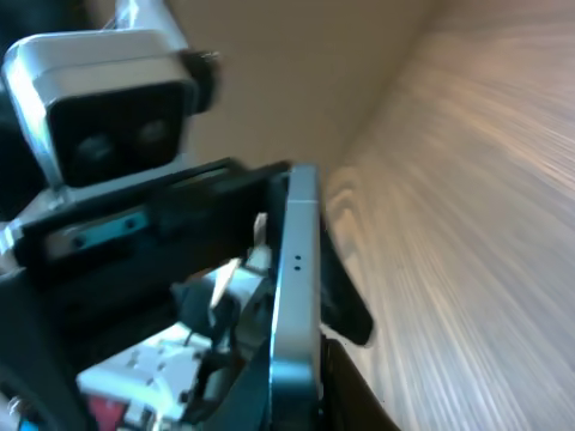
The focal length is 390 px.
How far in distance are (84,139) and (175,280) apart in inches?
3.03

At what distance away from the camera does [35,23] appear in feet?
0.530

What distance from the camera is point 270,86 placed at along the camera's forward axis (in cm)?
77.9

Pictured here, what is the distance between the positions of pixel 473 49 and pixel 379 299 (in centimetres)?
36.1

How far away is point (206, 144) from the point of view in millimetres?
836

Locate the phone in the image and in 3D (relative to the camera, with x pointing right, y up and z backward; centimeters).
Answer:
[297,274], at (0.2, -1.3, -8.3)

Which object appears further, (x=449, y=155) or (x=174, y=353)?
(x=449, y=155)

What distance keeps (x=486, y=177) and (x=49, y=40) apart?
37.8 centimetres

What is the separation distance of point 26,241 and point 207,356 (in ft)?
1.074

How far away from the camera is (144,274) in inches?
6.48

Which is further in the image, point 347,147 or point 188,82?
point 347,147

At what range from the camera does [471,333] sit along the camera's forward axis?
1.028ft

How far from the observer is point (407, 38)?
73.9cm

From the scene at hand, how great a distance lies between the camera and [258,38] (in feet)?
2.407

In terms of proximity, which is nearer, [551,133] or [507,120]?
[551,133]

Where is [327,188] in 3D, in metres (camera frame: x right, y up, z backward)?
(0.091, 0.060, -0.867)

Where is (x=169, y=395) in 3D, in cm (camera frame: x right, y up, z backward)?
(-11.7, -18.0, -39.0)

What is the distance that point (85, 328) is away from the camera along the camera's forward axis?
15.9 cm
